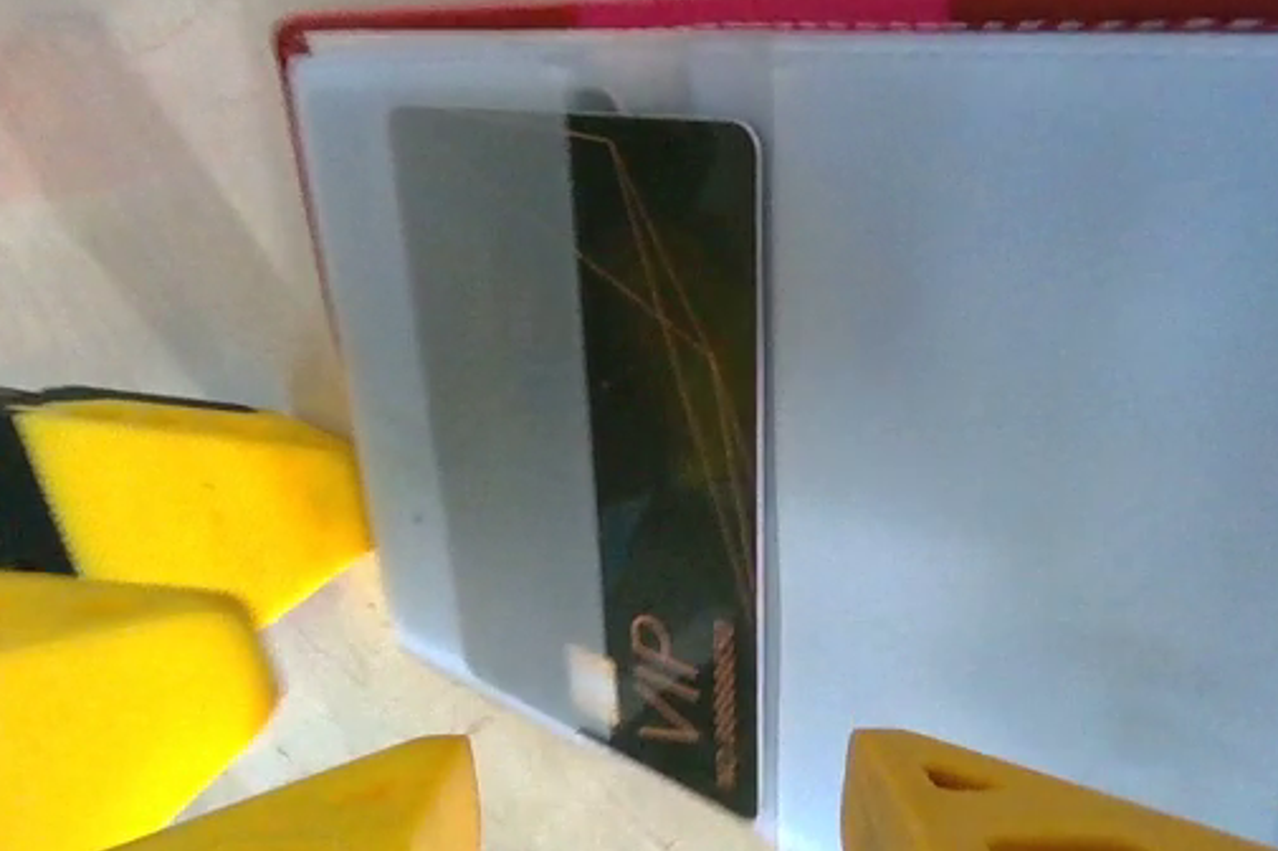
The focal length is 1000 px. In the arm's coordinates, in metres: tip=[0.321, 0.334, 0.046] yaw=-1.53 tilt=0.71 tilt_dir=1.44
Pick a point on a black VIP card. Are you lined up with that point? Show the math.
Black VIP card: pixel (666, 439)
Going straight down, the gripper lands at: (795, 673)
Offset right in the image ≈ -0.016 m
Offset up in the image ≈ 0.025 m
Image right, in the arm's axes = (cos(yaw), sin(yaw)) = (cos(-1.53), sin(-1.53)) = (0.041, -0.999)
Image up, in the arm's axes = (-sin(yaw), cos(yaw)) = (0.999, 0.041)
Move = offset right · image right + offset up · image up = -0.016 · (0.041, -0.999) + 0.025 · (0.999, 0.041) = (0.024, 0.017) m
Goal = tip + move = (0.321, 0.334) + (0.024, 0.017) = (0.345, 0.351) m
Length of the move = √(0.024² + 0.017²) = 0.029 m
Lined up (within 0.02 m)? 0.029 ≥ 0.02, so no
